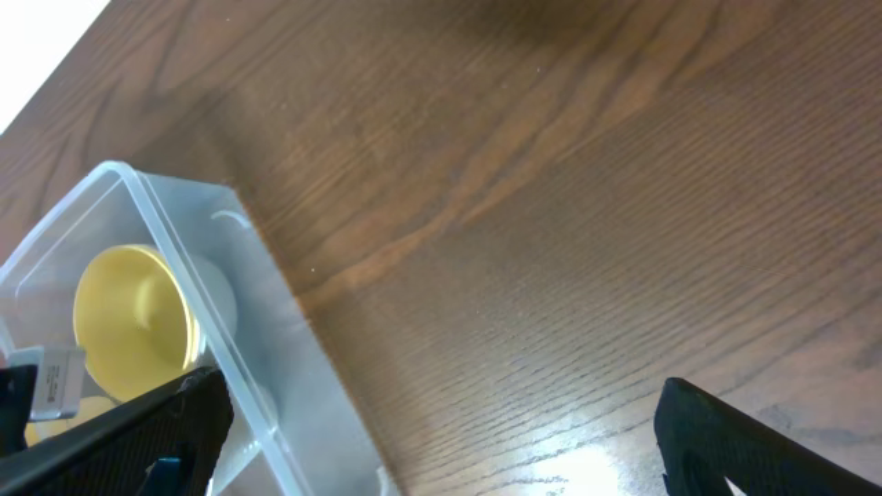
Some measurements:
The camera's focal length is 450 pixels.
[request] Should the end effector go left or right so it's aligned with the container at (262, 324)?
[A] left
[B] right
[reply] A
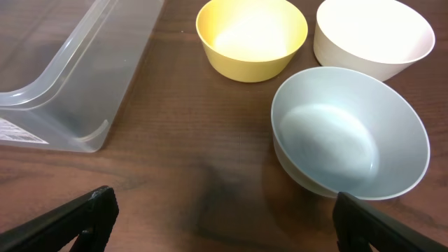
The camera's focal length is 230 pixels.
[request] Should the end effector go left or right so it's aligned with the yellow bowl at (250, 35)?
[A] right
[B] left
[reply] A
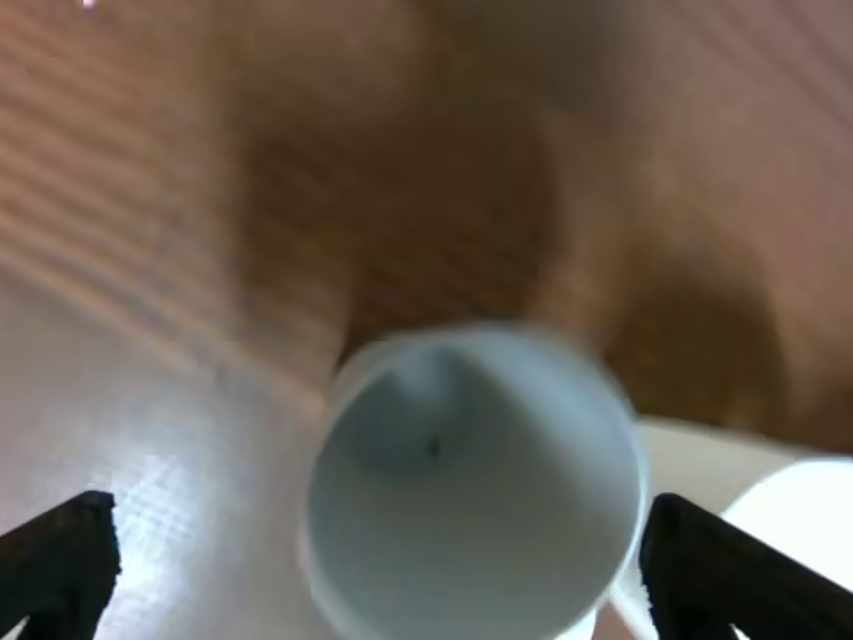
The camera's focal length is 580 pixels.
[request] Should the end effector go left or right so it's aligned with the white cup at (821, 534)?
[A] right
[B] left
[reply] A
